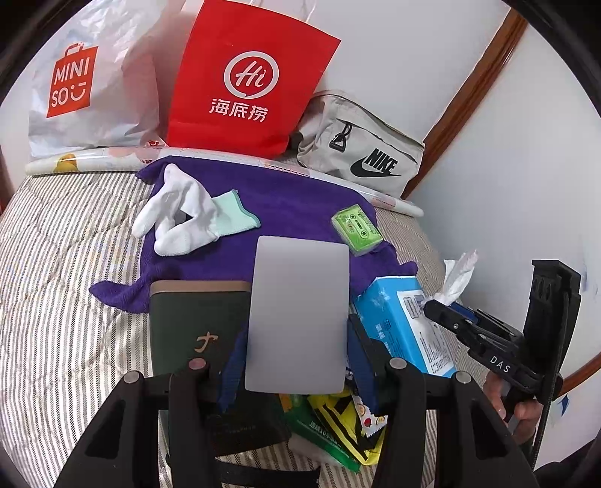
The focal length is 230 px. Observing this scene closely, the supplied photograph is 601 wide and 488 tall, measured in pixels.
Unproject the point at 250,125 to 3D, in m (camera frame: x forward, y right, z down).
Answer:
(0.339, -0.079, -0.230)

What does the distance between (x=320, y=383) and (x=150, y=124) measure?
40.4cm

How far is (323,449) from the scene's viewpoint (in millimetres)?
158

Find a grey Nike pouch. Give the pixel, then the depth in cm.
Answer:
(360, 146), 40.9 cm

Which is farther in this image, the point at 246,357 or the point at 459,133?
the point at 459,133

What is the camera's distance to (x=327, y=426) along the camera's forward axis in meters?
0.161

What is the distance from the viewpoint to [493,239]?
480mm

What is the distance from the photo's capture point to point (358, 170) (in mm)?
440

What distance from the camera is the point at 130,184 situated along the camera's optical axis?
0.809 feet

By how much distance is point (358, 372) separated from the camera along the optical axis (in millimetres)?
86

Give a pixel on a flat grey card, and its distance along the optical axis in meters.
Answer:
(301,315), 0.108 meters

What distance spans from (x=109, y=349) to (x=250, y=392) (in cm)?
13.5

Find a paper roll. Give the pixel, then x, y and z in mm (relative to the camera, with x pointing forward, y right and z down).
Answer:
(112, 157), at (221, -257, -143)

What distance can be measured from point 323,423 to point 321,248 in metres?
0.155

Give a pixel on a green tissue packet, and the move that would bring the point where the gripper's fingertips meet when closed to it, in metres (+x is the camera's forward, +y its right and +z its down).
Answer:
(356,229), offset (0.207, 0.090, -0.082)

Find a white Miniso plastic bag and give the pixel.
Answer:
(82, 83)

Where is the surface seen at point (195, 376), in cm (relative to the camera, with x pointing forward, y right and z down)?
(6.7, -3.5, 4.0)

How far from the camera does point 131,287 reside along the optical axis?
14.7 cm

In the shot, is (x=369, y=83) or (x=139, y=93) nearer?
(x=139, y=93)

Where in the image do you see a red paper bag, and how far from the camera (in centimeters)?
(244, 83), 27.1 centimeters

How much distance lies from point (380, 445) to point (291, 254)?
198 mm

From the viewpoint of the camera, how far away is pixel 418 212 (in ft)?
1.861

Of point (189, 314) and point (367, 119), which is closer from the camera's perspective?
point (189, 314)
